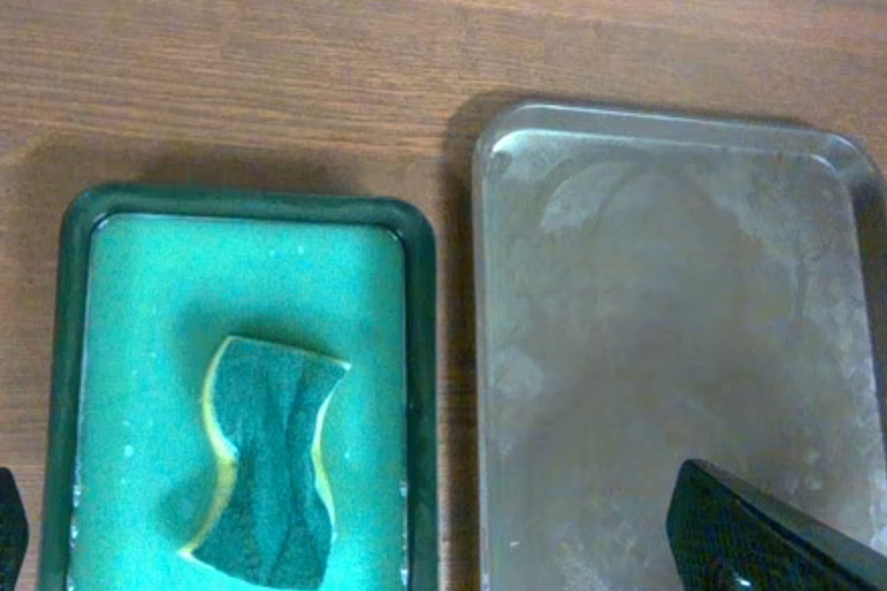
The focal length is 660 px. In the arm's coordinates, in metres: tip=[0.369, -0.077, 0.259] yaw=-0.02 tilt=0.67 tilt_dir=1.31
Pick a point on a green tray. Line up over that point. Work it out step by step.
Green tray: pixel (114, 199)
Going straight down, the gripper lands at: (257, 430)
Offset right in the image ≈ -0.078 m
Offset up in the image ≈ 0.116 m
Image right, in the arm's axes = (cos(yaw), sin(yaw)) = (cos(-0.02), sin(-0.02)) = (1.000, -0.020)
Image up, in the arm's axes = (-sin(yaw), cos(yaw)) = (0.020, 1.000)
Move = offset right × image right + offset up × image up = -0.078 × (1.000, -0.020) + 0.116 × (0.020, 1.000) = (-0.076, 0.118) m
Goal = tip + move = (0.369, -0.077) + (-0.076, 0.118) = (0.293, 0.041) m
Length of the move = √((-0.076)² + 0.118²) = 0.140 m
Lined up before moving (within 0.02 m)? 0.140 ≥ 0.02, so no
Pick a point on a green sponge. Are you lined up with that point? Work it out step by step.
Green sponge: pixel (262, 541)
Going straight down, the gripper lands at: (257, 430)
Offset right in the image ≈ 0.004 m
Offset up in the image ≈ -0.053 m
Image right, in the arm's axes = (cos(yaw), sin(yaw)) = (cos(-0.02), sin(-0.02)) = (1.000, -0.020)
Image up, in the arm's axes = (-sin(yaw), cos(yaw)) = (0.020, 1.000)
Move = offset right × image right + offset up × image up = 0.004 × (1.000, -0.020) + (-0.053) × (0.020, 1.000) = (0.003, -0.053) m
Goal = tip + move = (0.369, -0.077) + (0.003, -0.053) = (0.372, -0.130) m
Length of the move = √(0.003² + (-0.053)²) = 0.053 m
Lined up (within 0.02 m)? 0.053 ≥ 0.02, so no
